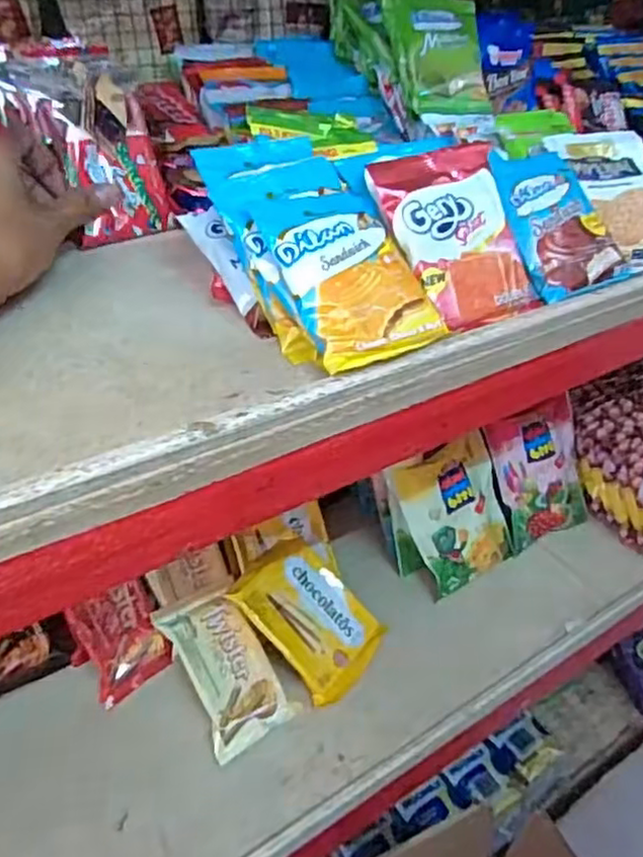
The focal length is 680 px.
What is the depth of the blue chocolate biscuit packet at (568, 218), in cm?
41.6
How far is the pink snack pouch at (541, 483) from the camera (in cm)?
75.7
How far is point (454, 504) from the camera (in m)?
0.664
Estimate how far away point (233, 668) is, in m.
0.591
